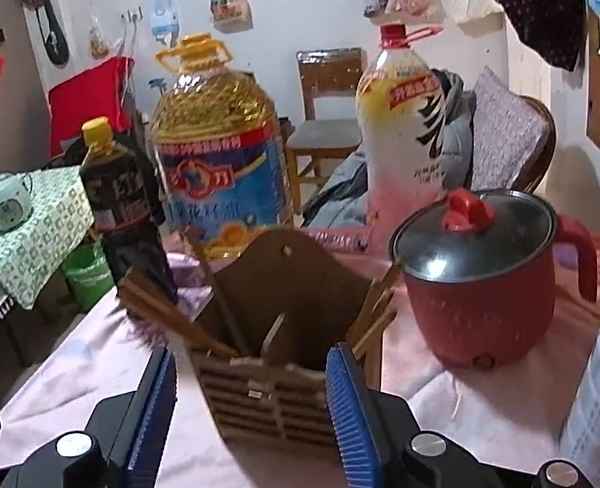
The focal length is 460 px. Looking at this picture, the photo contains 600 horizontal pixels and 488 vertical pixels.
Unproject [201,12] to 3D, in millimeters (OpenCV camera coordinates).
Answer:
(-546, -1353, 2375)

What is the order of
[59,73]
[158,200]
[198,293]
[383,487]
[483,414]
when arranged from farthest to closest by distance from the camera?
[59,73], [158,200], [198,293], [483,414], [383,487]

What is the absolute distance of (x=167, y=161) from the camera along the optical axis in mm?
561

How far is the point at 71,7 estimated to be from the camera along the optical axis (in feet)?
8.17

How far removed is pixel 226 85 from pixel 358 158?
830 mm

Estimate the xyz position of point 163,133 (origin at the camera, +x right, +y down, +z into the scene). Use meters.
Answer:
(-0.171, -0.141, 0.549)

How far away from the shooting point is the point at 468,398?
40.5cm

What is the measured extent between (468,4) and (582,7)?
1.23 m

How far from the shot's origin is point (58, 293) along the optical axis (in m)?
1.90

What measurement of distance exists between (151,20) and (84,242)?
4.832ft

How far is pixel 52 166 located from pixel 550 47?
2542mm

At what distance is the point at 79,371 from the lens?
492 millimetres

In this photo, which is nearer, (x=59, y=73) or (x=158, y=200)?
(x=158, y=200)

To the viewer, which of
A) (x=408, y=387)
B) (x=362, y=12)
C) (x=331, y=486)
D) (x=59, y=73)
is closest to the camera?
(x=331, y=486)

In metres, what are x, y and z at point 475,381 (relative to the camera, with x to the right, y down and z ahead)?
(0.178, 0.136, 0.421)

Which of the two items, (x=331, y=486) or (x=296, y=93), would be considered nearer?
(x=331, y=486)

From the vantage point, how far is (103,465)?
77 mm

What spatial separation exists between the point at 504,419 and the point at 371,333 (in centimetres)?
21.5

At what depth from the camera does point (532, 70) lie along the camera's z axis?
73.10 inches

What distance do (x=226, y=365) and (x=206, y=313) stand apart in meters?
0.05

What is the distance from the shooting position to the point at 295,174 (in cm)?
243.7

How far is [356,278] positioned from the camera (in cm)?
33.1

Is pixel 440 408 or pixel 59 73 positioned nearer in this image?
pixel 440 408
